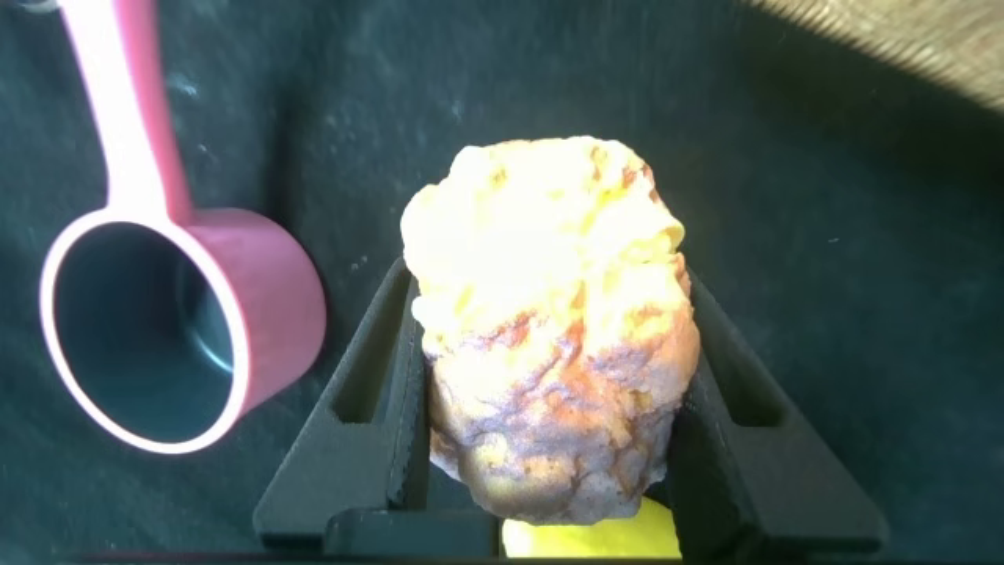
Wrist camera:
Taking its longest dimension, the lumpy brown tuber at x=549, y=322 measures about 8.2 cm.
